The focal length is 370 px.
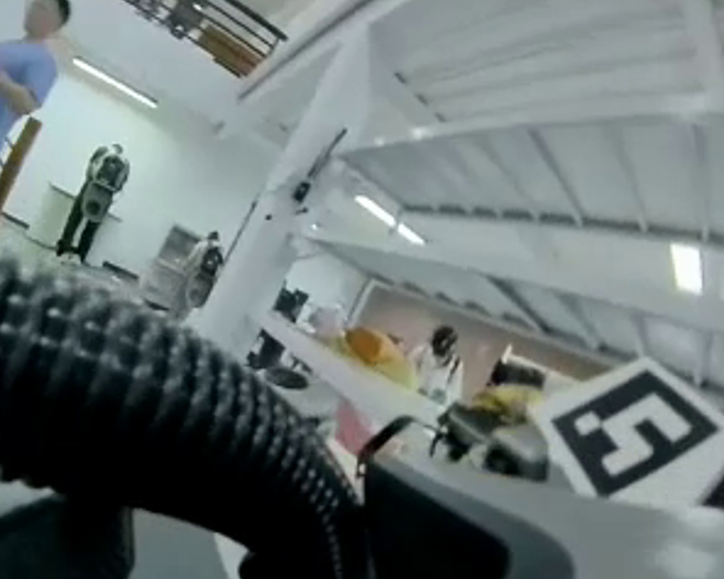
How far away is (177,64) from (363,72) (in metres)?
3.036

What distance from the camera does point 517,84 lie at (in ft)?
7.134

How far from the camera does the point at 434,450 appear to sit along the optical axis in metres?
0.720

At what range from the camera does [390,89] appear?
99.64 inches

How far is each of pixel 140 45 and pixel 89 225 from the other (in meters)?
2.315

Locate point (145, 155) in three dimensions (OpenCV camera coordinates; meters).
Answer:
(-2.840, -1.866, 4.197)

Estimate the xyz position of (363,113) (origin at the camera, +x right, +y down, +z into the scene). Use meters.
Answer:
(0.039, -0.927, 1.872)

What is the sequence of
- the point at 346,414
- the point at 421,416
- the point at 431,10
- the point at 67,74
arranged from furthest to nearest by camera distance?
the point at 67,74
the point at 346,414
the point at 431,10
the point at 421,416

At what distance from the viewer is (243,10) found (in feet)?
11.858

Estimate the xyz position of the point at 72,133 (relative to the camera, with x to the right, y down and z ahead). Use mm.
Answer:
(-3545, -2044, 3458)

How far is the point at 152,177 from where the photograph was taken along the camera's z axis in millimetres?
4336

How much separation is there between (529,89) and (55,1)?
265.1cm

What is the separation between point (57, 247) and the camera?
3366mm

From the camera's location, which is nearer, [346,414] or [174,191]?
[346,414]

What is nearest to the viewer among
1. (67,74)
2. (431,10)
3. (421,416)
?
(421,416)

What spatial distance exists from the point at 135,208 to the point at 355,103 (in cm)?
386.6

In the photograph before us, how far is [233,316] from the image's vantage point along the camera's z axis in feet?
5.391

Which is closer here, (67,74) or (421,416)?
(421,416)

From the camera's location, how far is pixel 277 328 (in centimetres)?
142.1

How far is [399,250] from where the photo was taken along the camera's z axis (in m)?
1.116

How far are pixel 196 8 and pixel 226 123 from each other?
1544 mm

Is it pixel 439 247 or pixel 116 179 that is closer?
pixel 439 247

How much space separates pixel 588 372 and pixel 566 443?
6.345m
